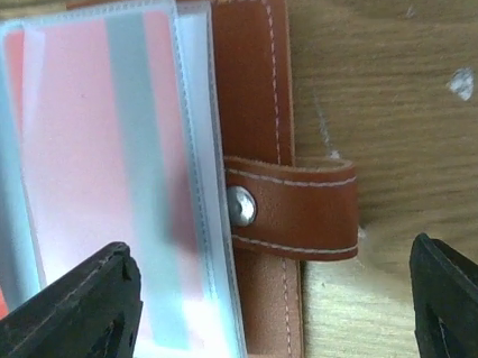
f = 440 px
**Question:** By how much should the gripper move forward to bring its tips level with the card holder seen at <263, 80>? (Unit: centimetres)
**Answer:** Along where the gripper points, the separation between its tips and the card holder seen at <263, 80> is 2.2 cm.

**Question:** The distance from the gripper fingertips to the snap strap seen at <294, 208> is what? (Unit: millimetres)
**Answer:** The gap from the gripper tips to the snap strap seen at <294, 208> is around 13 mm.

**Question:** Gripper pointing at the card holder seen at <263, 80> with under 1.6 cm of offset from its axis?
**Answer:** no

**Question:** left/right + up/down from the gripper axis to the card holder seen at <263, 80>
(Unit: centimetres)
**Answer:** In the gripper's frame, pointing the fingers straight at the card holder seen at <263, 80> calls for a shift of 0.3 cm to the left and 3.5 cm up.

